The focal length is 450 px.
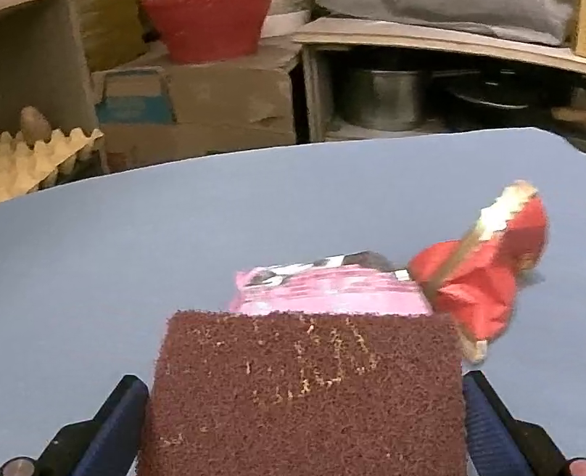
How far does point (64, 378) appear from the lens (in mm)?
214

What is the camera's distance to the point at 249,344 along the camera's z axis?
117mm

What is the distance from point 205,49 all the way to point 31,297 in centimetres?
53.7

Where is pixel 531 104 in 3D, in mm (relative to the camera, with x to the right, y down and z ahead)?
(438, -253, 720)

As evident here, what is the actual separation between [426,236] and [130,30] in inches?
30.83

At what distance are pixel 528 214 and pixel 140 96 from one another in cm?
64.0

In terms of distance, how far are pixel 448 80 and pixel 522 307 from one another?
2.147ft

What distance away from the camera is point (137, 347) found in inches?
9.11

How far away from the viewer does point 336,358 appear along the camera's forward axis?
111 mm

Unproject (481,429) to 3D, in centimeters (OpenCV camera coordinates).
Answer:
(4.3, 4.3, 8.9)

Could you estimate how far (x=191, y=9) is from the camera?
63.2cm

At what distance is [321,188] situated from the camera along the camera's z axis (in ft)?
1.17

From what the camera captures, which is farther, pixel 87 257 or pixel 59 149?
pixel 59 149

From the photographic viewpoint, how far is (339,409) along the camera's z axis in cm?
10.3

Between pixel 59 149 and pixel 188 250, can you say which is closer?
pixel 188 250

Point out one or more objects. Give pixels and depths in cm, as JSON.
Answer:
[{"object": "red wrapper", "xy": [487, 265], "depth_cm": 20.4}, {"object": "pink wrapper", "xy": [320, 287], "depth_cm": 20.2}]

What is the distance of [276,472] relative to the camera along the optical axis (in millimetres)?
96

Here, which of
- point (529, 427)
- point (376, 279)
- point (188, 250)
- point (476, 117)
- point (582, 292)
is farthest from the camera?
point (476, 117)
